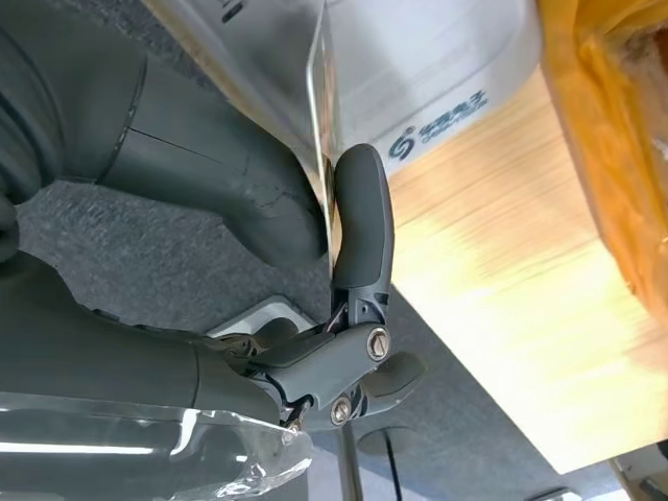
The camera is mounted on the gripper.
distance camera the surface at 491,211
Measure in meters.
0.224 m.
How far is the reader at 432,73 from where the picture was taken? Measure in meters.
0.143 m.
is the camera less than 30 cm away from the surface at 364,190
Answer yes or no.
Yes.
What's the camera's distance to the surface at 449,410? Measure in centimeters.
205.4 cm.
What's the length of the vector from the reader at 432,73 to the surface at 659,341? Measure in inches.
11.8 in.
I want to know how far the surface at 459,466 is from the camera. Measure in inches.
99.4 in.
